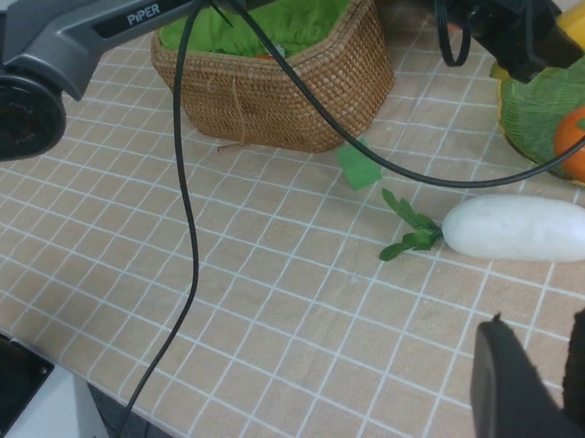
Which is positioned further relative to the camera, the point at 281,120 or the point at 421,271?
the point at 281,120

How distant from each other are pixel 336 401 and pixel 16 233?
51.8 cm

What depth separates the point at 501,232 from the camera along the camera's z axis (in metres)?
0.45

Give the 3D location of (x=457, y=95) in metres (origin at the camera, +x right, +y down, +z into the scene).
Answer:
(0.187, -0.140, 0.620)

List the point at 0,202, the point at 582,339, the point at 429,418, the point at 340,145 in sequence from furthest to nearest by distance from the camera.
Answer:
1. the point at 0,202
2. the point at 340,145
3. the point at 429,418
4. the point at 582,339

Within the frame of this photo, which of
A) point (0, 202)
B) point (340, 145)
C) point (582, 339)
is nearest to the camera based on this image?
point (582, 339)

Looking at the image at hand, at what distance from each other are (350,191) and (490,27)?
227 millimetres

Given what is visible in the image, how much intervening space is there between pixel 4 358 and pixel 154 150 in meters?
0.31

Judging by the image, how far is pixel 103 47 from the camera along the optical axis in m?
0.38

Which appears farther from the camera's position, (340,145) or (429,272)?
(340,145)

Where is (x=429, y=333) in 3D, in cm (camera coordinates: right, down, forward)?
(11.8, 9.8, 46.9)

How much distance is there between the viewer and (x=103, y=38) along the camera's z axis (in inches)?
14.69

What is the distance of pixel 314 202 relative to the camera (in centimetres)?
60.1

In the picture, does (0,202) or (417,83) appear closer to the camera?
(417,83)

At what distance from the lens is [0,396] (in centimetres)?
56.8

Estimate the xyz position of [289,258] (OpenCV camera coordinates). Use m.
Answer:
(-0.003, 0.041, 0.570)

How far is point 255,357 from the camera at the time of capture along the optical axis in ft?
1.70

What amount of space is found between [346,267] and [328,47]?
0.22 m

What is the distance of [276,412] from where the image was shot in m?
0.48

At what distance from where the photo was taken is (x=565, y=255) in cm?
43.5

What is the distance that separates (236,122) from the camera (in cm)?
66.4

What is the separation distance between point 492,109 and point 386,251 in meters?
0.20

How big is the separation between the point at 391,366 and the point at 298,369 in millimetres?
85
